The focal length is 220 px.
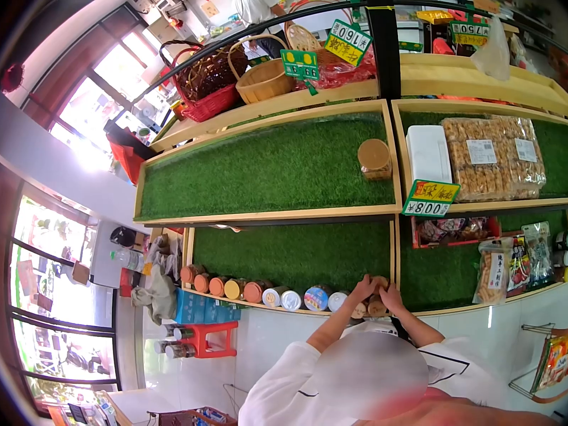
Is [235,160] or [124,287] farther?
[124,287]

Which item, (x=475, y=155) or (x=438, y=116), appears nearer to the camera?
(x=475, y=155)

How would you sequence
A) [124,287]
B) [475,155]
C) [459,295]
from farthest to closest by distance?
1. [124,287]
2. [459,295]
3. [475,155]

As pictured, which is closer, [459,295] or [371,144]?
[371,144]

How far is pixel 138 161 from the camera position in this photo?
3.157 feet

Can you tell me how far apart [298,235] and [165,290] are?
0.875 metres

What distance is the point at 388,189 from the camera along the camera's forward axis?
52.4 centimetres

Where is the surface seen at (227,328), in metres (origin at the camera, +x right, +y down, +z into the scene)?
(-0.464, 0.907, 1.506)

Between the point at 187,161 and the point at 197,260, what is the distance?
2.051 feet

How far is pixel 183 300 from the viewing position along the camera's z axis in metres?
1.199

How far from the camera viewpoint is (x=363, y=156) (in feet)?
1.445

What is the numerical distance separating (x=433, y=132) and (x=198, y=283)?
45.54 inches

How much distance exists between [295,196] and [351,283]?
1.607 feet

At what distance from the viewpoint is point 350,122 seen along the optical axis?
58.6 cm

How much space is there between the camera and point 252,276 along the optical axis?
106.3cm

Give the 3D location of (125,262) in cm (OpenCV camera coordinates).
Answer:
(-186.9, 56.2, 200.2)

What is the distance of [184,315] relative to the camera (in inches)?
46.23

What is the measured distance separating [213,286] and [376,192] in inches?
33.97

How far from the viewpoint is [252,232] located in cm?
111.0

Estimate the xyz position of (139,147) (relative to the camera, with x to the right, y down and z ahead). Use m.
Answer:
(-0.854, -0.381, 1.029)

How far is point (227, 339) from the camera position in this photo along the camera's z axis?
5.047ft

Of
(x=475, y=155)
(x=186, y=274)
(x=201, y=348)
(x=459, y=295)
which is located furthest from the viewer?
(x=201, y=348)

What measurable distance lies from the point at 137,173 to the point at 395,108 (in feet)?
3.963
